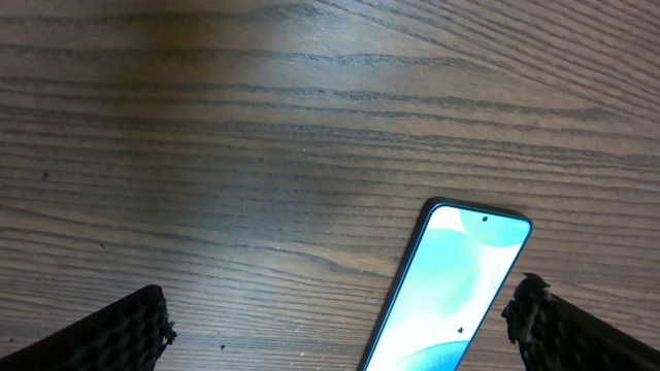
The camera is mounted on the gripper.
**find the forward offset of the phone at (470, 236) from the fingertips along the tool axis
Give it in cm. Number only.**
9.9

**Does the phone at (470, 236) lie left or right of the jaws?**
right

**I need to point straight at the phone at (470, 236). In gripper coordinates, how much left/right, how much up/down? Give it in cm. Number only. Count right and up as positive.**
8.6, -4.5

